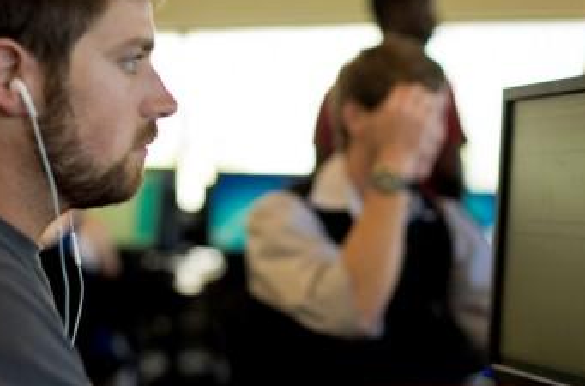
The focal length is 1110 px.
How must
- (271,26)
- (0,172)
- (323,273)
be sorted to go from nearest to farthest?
(0,172) → (323,273) → (271,26)

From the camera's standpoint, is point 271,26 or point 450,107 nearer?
point 450,107

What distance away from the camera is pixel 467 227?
2326 millimetres

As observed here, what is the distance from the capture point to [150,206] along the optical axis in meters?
5.94

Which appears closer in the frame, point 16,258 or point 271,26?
point 16,258

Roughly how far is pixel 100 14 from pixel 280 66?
6688 mm

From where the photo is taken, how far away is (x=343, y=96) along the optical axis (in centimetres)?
243

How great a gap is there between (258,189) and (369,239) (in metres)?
3.16

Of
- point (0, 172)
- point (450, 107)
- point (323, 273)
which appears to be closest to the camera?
point (0, 172)

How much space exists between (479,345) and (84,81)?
1408mm

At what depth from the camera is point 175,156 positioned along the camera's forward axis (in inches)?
313

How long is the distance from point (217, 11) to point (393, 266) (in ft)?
17.8

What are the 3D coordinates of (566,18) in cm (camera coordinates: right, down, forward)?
(157, -100, 637)

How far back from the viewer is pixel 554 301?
4.54ft

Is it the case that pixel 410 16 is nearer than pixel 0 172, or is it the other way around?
pixel 0 172

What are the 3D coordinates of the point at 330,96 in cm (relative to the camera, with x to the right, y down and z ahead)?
(9, -22, 260)

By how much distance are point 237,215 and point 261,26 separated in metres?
2.34

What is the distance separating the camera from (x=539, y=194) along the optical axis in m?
1.44

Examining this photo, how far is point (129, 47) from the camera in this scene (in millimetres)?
997

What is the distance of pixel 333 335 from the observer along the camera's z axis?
208 cm

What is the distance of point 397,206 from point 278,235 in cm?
25

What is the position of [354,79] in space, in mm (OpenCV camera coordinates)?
(133, -244, 2401)

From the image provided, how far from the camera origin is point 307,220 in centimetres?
226
